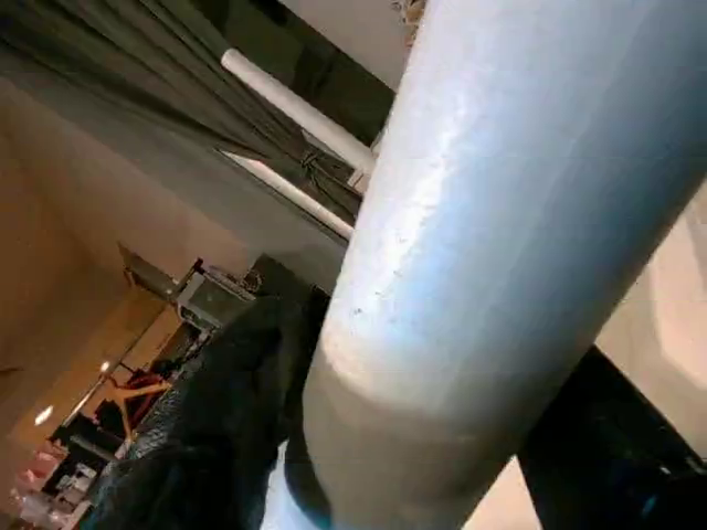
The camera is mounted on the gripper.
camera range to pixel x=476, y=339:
2.4 inches
